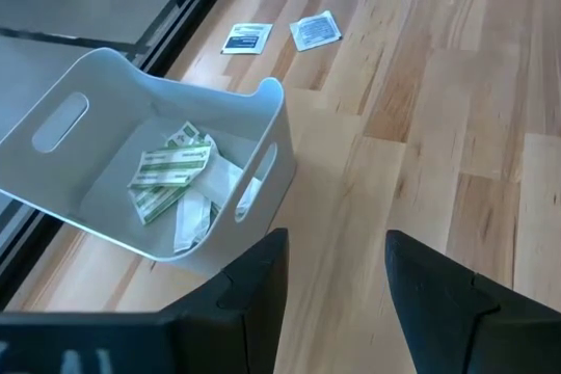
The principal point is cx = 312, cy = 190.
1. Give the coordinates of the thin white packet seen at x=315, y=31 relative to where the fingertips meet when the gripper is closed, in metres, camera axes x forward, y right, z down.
(0.262, -0.006, -0.195)
